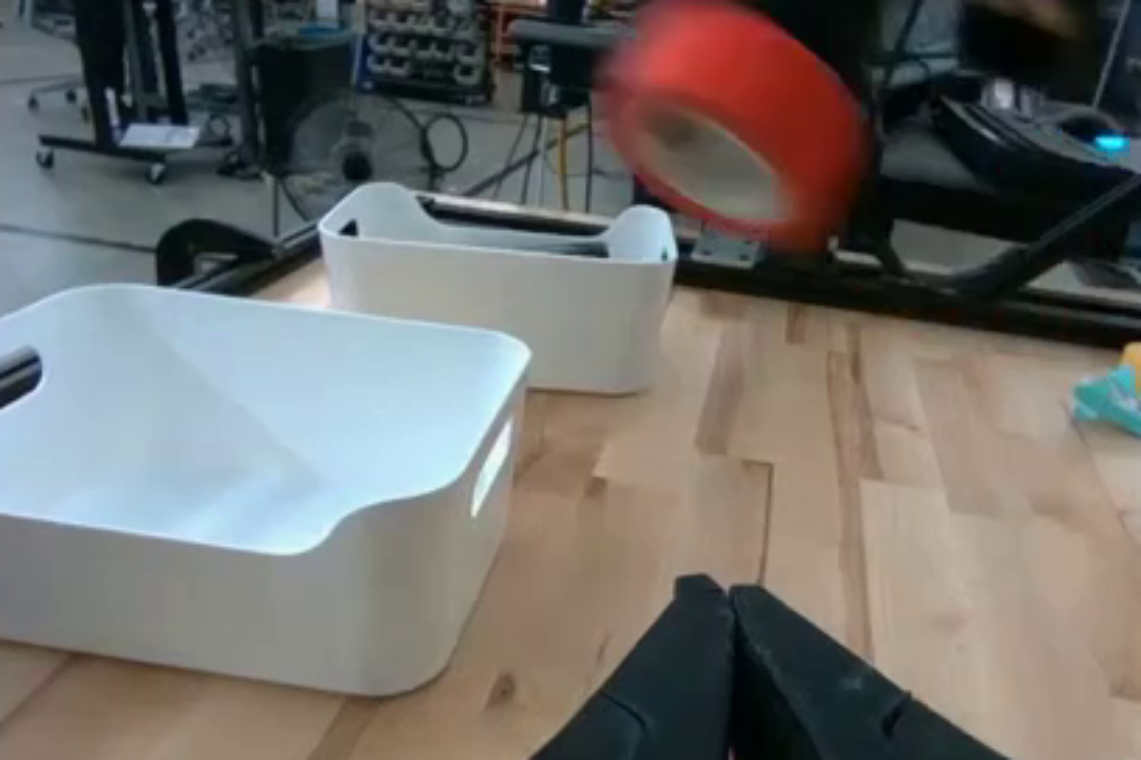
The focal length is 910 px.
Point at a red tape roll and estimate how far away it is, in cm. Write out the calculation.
Pixel: (738, 119)
Opposite edges: (614, 59), (860, 182)
Size in pixels = sqrt((860 - 614)**2 + (182 - 59)**2) = 275 px
Real size ~ 6.7 cm
Depth = focal length * real size / size in pixels = 910 * 6.7 / 275 = 22.2 cm
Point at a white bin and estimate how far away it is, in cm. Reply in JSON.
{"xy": [222, 511], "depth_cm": 37.5}
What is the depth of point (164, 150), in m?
3.241
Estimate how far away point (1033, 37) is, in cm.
24.2
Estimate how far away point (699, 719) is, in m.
0.070
